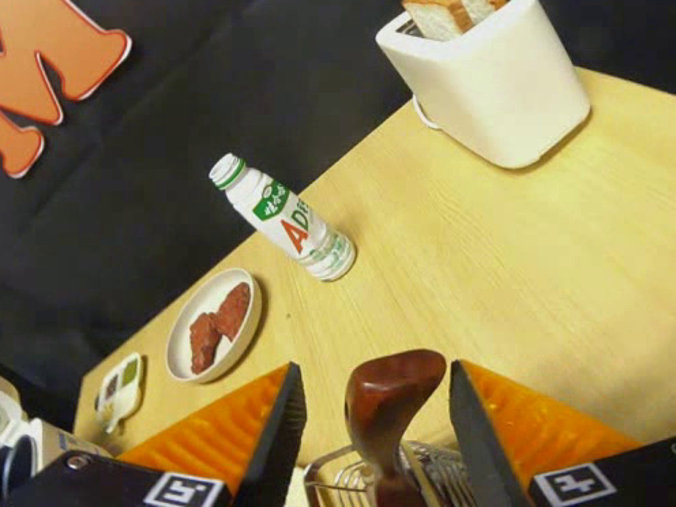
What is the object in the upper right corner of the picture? It is a white toaster with slices of bread in it.
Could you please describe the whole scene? A light wooden table stands against a dark backdrop, on which a large orange letter is visible. On the table are a white bottle with green and red lettering, a pale bowl containing reddish-brown pieces of food, a small divided dish, and a white toaster with bread. In the foreground, a dark reddish-brown handle-like object rises between two black and orange gripper fingers, near a metal wire rack.
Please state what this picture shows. The picture shows a tilted view of a light wooden tabletop holding various food and kitchen items, with a gripper's two orange-padded fingers in the foreground.
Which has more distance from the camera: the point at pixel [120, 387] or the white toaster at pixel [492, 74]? point at pixel [120, 387]
